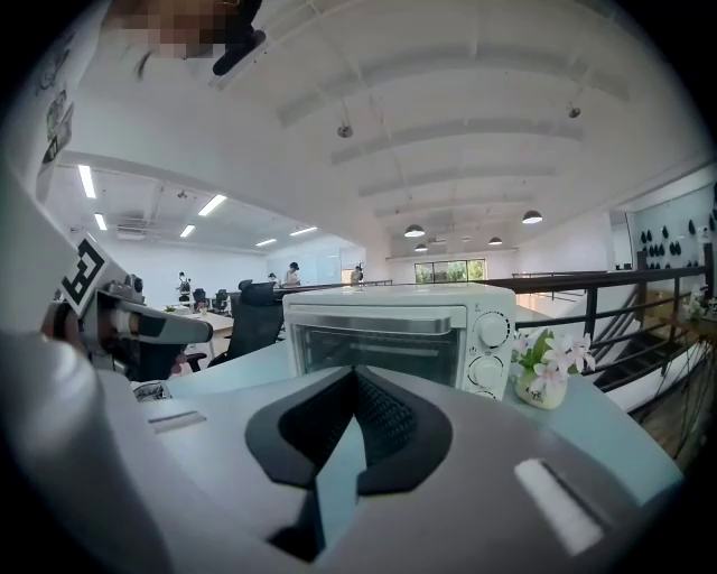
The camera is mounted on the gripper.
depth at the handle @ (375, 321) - 0.22 meters
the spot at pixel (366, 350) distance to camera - 0.51 meters
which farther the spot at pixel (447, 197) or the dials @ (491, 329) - the spot at pixel (447, 197)
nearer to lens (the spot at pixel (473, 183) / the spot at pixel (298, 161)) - the spot at pixel (298, 161)
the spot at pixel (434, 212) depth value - 4.75 meters
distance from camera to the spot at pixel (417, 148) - 2.75 meters
